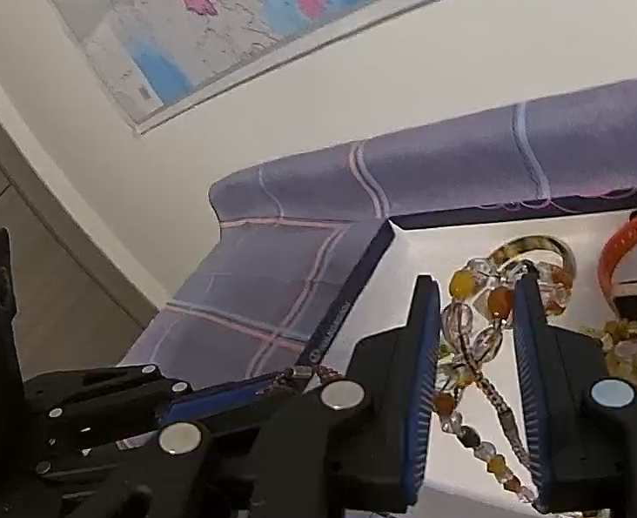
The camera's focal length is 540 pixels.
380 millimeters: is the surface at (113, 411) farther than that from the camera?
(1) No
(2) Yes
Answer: (1) No
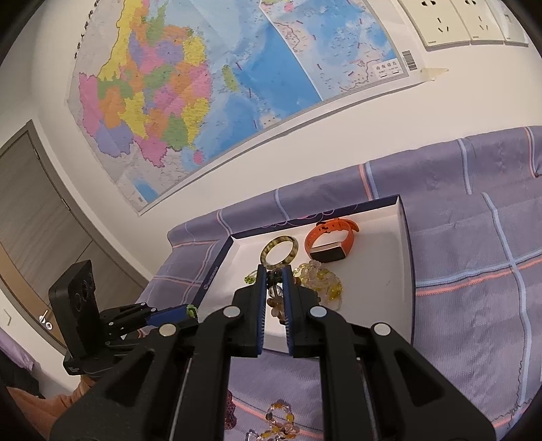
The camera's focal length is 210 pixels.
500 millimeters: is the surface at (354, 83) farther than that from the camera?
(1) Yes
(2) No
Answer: (2) No
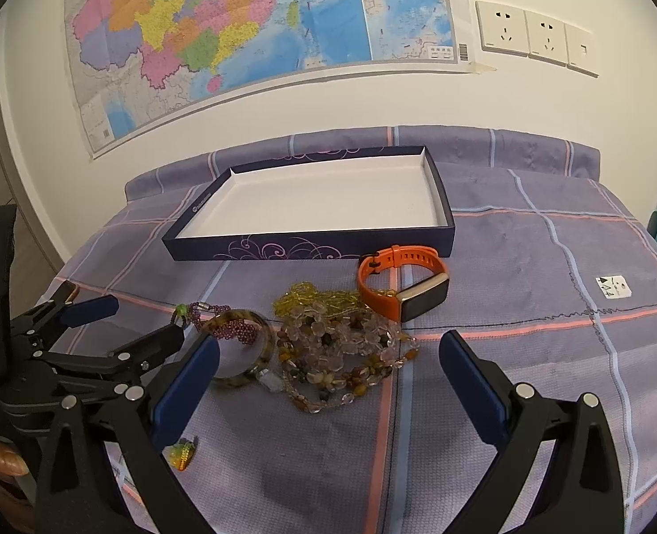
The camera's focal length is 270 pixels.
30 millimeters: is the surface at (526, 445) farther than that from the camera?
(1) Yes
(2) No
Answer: (1) Yes
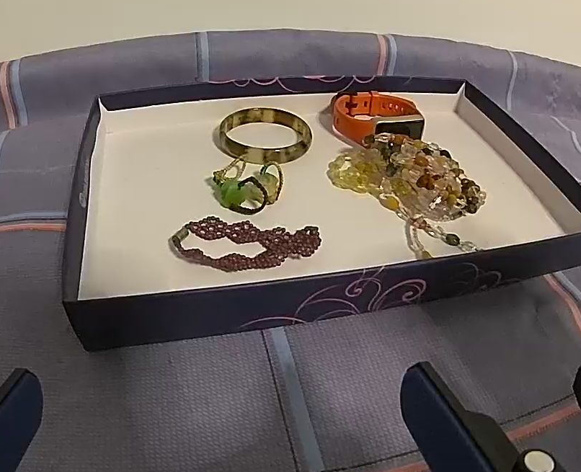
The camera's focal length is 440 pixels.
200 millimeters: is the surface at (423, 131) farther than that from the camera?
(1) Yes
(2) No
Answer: (1) Yes
